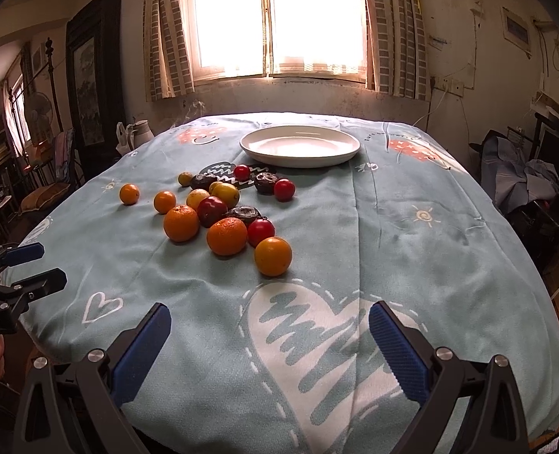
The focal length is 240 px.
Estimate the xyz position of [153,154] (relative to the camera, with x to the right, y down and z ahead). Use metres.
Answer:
(-0.323, -0.192, 0.534)

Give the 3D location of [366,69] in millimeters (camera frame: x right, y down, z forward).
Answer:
(437, -784, 937)

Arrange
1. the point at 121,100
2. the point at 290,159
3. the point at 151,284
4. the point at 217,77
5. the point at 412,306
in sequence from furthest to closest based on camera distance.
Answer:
1. the point at 121,100
2. the point at 217,77
3. the point at 290,159
4. the point at 151,284
5. the point at 412,306

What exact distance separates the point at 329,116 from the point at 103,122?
1567 millimetres

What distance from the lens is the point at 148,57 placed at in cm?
97.8

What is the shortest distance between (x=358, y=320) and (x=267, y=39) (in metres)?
1.369

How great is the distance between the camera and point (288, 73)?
109.8 centimetres

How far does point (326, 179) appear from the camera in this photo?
0.375 metres

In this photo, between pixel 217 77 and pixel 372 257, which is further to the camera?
pixel 217 77

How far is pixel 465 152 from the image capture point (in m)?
1.046

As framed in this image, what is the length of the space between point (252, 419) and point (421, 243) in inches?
9.85

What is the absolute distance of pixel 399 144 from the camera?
1.723 feet

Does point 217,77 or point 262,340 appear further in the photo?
point 217,77

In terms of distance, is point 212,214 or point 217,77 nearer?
point 212,214

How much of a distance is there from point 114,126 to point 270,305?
1816 millimetres

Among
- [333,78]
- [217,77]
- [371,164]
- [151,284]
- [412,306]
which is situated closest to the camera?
[412,306]

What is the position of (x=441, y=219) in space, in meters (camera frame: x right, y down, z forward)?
(0.229, -0.013, 0.280)

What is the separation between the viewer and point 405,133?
1.980ft

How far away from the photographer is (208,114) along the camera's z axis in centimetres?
133.2

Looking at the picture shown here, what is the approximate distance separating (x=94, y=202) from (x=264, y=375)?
45.8 centimetres

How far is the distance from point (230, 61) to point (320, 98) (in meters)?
0.569

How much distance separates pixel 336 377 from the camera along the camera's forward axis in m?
0.131

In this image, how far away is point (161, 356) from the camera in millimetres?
145
